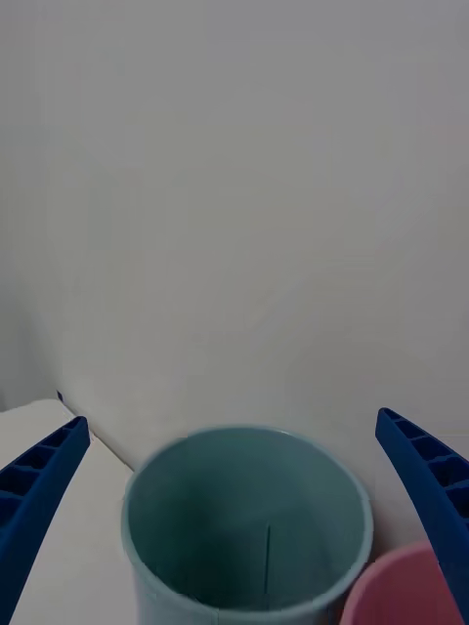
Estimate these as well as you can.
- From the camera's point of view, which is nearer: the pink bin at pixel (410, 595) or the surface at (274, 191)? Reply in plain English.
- In this photo, of the pink bin at pixel (410, 595) and the surface at (274, 191), the one closer to the camera is the pink bin at pixel (410, 595).
